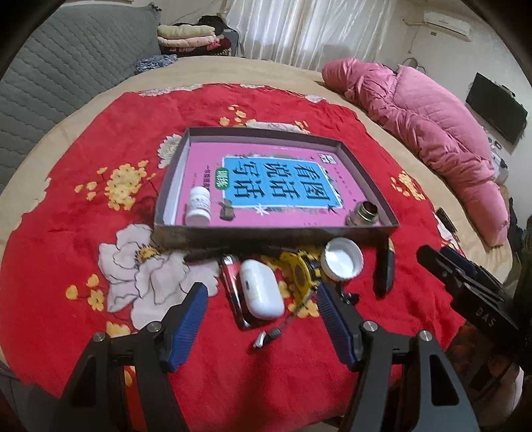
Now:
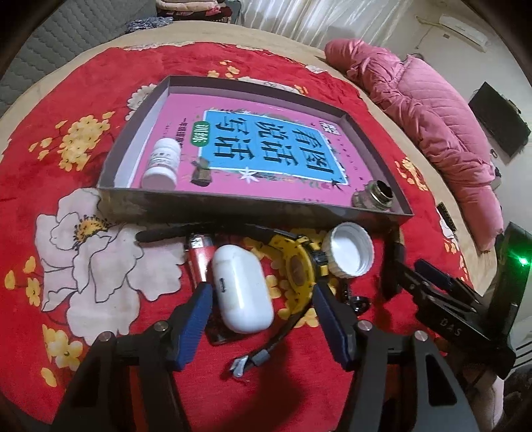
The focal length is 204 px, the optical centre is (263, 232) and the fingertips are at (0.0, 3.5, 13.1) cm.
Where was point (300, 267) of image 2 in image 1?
[301, 272]
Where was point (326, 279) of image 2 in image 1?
[320, 279]
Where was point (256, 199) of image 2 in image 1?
[269, 228]
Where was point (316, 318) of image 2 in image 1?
[317, 311]
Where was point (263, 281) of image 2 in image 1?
[276, 285]
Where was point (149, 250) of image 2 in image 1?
[193, 267]
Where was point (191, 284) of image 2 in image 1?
[225, 289]
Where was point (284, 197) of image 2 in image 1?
[289, 225]
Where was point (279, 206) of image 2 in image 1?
[286, 231]
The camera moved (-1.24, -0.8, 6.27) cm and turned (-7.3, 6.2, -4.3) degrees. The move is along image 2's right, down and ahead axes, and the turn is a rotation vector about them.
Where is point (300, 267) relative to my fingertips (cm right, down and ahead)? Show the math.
Same point in image 1: (301, 272)
Lens distortion: small
With the camera's turn undone = (301, 272) rotated by (7.3, -6.2, 4.3) degrees = (276, 247)
Disparity in x = 276 - 300 = -24 px
Pixels from centre = 276 - 263 = 13 px
Depth = (focal length * move right - pixels from centre * move ahead) / disparity = (204 * (-1.24) - 13 * 6.27) / (-24) = (-252.96 - 81.51) / (-24) = -334.47 / (-24) = 13.9 cm
Right of the camera = (x - centre x) * depth / focal length = (300 - 263) * 13.9 / 204 = 2.5 cm
Down from the camera = (y - centre y) * depth / focal length = (267 - 232) * 13.9 / 204 = 2.4 cm
Offset = (right, down, depth) - fingertips = (2.5, 2.4, 13.9) - (0.0, 3.5, 13.1) = (2.5, -1.1, 0.8) cm
Between the fingers? maybe
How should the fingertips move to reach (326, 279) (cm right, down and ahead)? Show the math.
Same point in image 1: (320, 279)
Lens distortion: small
With the camera's turn undone = (320, 279) rotated by (7.3, -6.2, 4.3) degrees = (293, 255)
Disparity in x = 293 - 326 = -33 px
Pixels from centre = 293 - 263 = 30 px
Depth = (focal length * move right - pixels from centre * move ahead) / disparity = (204 * (-1.24) - 30 * 6.27) / (-33) = (-252.96 - 188.1) / (-33) = -441.06 / (-33) = 13.4 cm
Right of the camera: about 4.3 cm
Down from the camera: about 3.3 cm
Offset = (right, down, depth) - fingertips = (4.3, 3.3, 13.4) - (0.0, 3.5, 13.1) = (4.3, -0.2, 0.3) cm
Between the fingers? maybe
